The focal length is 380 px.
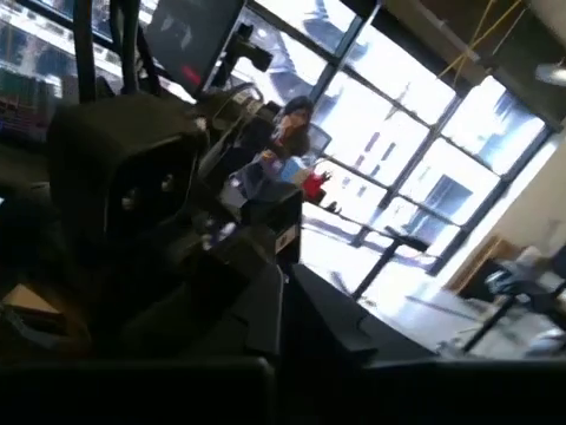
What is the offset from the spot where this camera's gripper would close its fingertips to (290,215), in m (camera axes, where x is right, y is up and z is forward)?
(0.001, 0.017, 0.096)

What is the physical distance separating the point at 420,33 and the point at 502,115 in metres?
1.40

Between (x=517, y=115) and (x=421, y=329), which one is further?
(x=517, y=115)

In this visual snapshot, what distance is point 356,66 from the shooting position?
3460mm

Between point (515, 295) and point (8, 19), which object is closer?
point (8, 19)

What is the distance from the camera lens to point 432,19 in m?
3.29

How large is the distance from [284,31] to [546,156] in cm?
308.7

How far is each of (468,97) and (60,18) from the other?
364.8 centimetres

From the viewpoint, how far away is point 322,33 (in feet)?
10.67

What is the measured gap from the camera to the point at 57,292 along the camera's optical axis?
159 millimetres

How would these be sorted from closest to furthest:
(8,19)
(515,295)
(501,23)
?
(8,19), (515,295), (501,23)

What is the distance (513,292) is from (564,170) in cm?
204.7

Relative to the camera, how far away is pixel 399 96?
370.0 cm

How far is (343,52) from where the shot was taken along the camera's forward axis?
3.36 metres

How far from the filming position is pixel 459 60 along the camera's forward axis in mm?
3557

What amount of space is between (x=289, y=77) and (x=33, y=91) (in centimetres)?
265.7

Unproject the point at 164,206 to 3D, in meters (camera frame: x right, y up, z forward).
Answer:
(-0.049, 0.003, 0.153)

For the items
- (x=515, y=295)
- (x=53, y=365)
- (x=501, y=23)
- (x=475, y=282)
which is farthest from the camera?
(x=475, y=282)

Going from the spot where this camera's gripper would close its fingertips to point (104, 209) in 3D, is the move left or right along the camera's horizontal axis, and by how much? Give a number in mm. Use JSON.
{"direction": "left", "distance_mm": 65}

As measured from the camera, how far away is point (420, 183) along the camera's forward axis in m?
4.23

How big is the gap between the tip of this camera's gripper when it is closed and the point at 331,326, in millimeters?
41

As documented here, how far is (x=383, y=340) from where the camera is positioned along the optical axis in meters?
0.07

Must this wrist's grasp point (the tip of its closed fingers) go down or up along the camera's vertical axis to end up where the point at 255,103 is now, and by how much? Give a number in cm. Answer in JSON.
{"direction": "up", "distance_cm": 12.5}

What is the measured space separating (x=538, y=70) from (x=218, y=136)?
4.42m

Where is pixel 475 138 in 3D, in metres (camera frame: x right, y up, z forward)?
(2.012, 0.774, 4.144)

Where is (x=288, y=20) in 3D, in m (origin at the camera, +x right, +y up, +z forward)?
(0.038, 1.572, 3.134)

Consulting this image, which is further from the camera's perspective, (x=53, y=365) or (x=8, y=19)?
(x=8, y=19)
